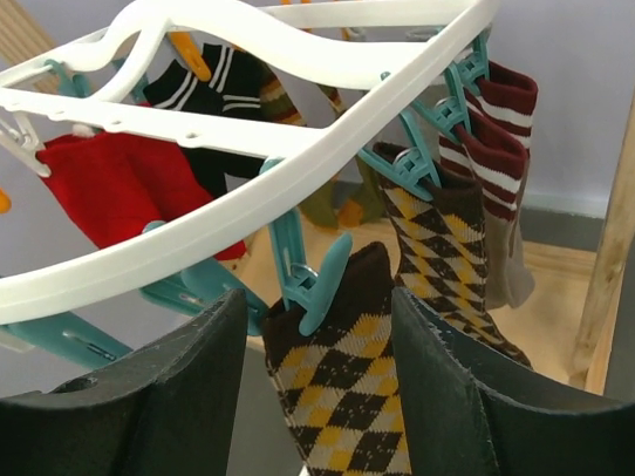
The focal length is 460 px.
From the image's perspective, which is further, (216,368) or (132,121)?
(132,121)

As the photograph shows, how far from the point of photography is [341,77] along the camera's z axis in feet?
0.70

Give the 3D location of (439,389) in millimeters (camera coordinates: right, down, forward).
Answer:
(23, 29, 86)

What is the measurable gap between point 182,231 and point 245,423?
1.844 ft

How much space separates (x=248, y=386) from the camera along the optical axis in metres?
0.67

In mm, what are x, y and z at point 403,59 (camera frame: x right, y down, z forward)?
(38, -78, 200)

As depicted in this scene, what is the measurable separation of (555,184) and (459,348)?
64.1 cm

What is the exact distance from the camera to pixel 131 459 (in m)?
0.06

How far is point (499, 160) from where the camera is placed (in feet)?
0.90

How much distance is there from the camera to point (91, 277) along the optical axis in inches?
5.27

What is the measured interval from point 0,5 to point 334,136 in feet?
1.39

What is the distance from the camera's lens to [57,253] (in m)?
0.63

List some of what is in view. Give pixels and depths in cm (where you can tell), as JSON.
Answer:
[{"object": "maroon striped sock", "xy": [497, 130], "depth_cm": 27.6}, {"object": "red sock", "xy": [121, 185], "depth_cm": 41.0}, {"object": "teal clip", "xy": [320, 285]}]

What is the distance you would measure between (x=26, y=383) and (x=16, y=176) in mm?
279

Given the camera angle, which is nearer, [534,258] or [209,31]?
[209,31]

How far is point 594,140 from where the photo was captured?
55.7cm

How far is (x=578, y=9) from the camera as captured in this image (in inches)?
17.31
